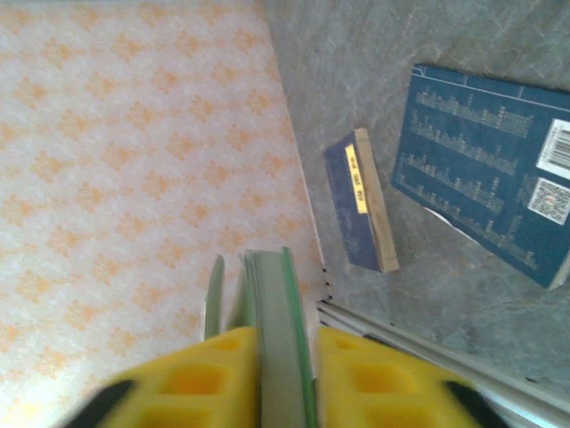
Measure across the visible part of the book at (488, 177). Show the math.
Real size ~ 12.8 cm
Opposite edges: (477, 241), (507, 81)
Size in pixels = sqrt((507 - 477)**2 + (241 - 81)**2) = 163 px
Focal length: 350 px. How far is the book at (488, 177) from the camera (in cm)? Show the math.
Distance from the camera = focal length * real size / size in pixels = 350 * 12.8 / 163 = 27.5 cm
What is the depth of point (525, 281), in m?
0.276
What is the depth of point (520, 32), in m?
0.238
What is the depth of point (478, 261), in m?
0.317
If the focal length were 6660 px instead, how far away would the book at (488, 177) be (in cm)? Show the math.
Distance from the camera = focal length * real size / size in pixels = 6660 * 12.8 / 163 = 523.0 cm
